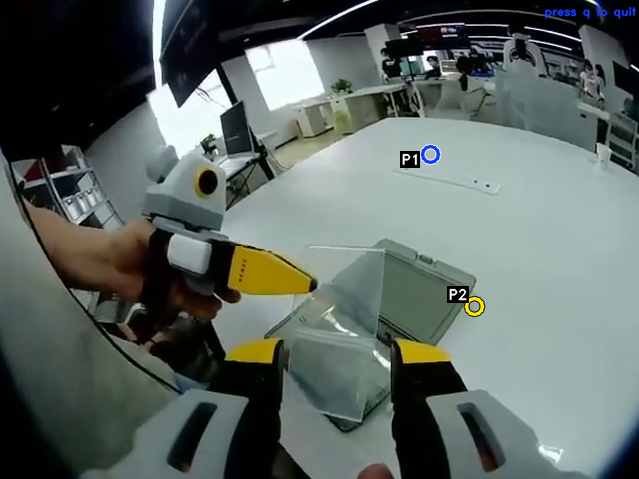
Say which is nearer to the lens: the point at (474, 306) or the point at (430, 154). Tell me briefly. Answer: The point at (474, 306), by the look of it.
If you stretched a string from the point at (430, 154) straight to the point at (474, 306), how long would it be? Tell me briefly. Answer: About 20.7 inches apart.
